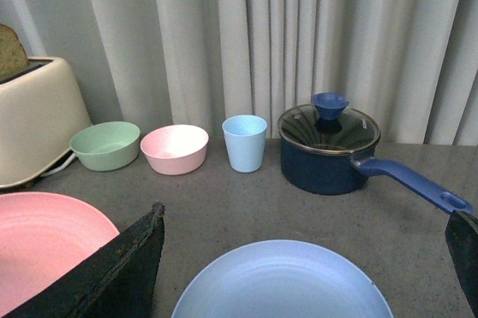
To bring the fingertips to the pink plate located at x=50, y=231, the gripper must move 28.6 cm to the left, 23.3 cm down and 23.0 cm forward.
